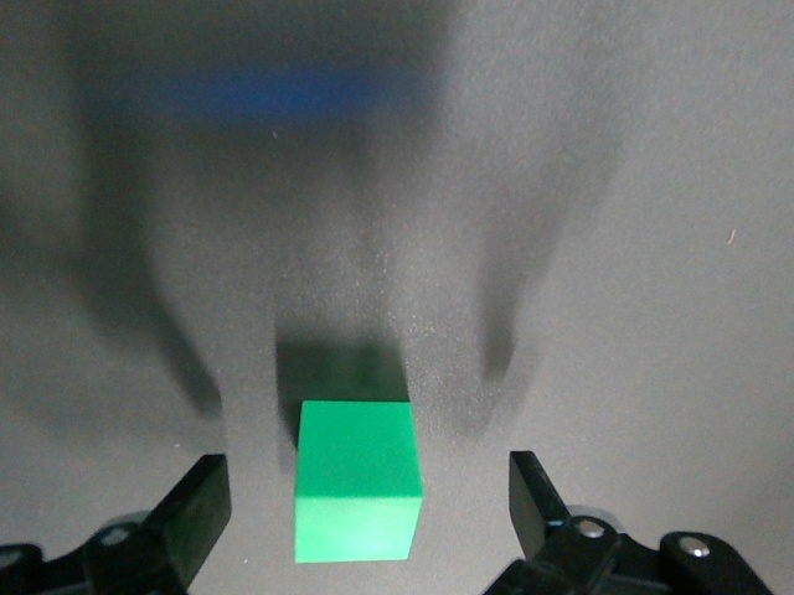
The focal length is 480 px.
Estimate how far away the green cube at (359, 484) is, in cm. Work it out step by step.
Physical size ≈ 4.7 cm
Endpoints: (359, 402), (359, 559)
Size in pixels = 559 - 402 = 157 px
Depth = focal length · physical size / size in pixels = 480 · 4.7 / 157 = 14.4 cm
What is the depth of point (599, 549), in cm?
9.8
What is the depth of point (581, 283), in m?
0.131
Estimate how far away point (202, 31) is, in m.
0.088
